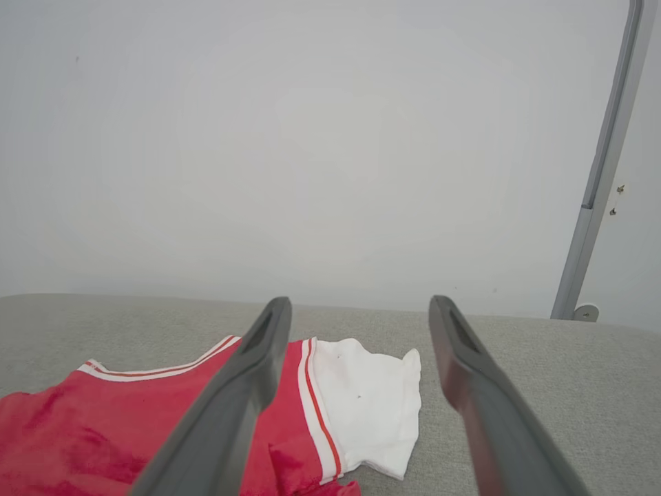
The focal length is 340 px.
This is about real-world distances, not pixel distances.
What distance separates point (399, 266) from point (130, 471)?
446 millimetres

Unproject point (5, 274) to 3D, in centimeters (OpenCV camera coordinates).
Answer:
(-69.7, 5.7, 75.1)

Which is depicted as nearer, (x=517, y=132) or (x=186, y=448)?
(x=186, y=448)

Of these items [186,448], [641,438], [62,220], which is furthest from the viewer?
[62,220]

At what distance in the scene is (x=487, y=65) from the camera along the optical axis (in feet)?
1.454

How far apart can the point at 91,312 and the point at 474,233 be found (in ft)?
1.903

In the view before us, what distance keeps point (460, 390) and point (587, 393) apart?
1.060 ft

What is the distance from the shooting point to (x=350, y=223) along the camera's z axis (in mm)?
568

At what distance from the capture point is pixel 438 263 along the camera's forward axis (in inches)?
22.36

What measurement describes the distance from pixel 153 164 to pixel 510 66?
56.5cm

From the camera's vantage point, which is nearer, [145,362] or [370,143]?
[145,362]

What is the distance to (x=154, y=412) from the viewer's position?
297 mm

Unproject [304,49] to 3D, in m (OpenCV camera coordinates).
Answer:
(-0.036, -0.276, 0.476)

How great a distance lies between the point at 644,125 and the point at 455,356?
63.1cm

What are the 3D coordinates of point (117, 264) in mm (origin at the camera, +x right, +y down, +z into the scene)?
(-413, 33, 685)

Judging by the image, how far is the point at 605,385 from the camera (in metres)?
0.308

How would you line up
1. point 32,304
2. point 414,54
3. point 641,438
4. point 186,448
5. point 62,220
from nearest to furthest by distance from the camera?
point 186,448, point 641,438, point 414,54, point 32,304, point 62,220

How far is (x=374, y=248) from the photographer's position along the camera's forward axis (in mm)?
578

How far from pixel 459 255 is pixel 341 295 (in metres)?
0.218

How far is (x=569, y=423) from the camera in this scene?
0.274 m

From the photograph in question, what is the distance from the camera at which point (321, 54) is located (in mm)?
475

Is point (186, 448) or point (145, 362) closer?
point (186, 448)

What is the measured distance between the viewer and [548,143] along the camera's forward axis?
46.4 centimetres
